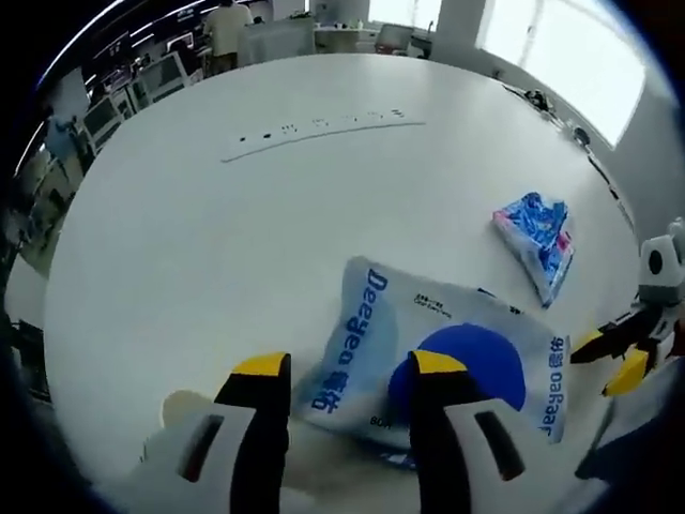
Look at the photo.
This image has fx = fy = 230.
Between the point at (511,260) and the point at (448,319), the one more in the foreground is the point at (448,319).
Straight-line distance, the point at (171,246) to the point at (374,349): 7.5 inches.
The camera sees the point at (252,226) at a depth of 6.9 inches.
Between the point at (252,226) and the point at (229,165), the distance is 4.0 inches.
